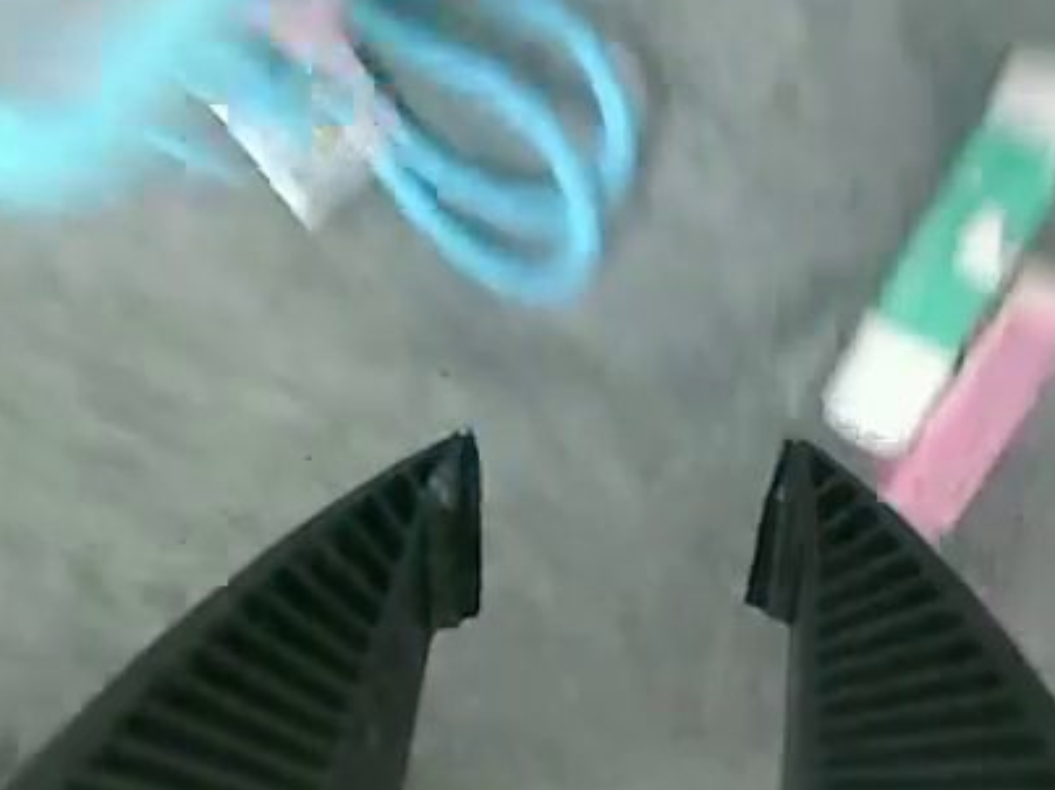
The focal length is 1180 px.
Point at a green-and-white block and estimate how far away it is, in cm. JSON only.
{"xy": [969, 255], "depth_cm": 23.2}
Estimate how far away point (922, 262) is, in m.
0.239
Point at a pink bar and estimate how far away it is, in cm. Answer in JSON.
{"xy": [988, 401], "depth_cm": 24.1}
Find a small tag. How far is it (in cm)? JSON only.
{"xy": [315, 137], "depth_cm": 23.6}
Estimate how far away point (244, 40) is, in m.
0.230
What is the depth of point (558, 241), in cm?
24.3
